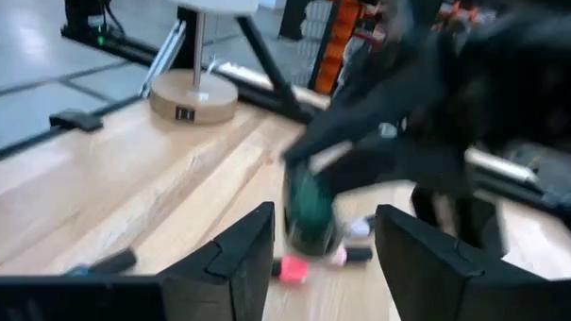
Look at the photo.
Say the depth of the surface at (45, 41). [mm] Around 2653 mm.
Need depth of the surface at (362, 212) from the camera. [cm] Depth: 39.5 cm.
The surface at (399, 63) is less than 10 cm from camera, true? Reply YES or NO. NO
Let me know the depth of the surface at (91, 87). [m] I'd say 2.206 m.
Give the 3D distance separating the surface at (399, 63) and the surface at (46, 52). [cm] Roughly 315.7 cm.
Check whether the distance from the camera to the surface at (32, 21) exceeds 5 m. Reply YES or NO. NO
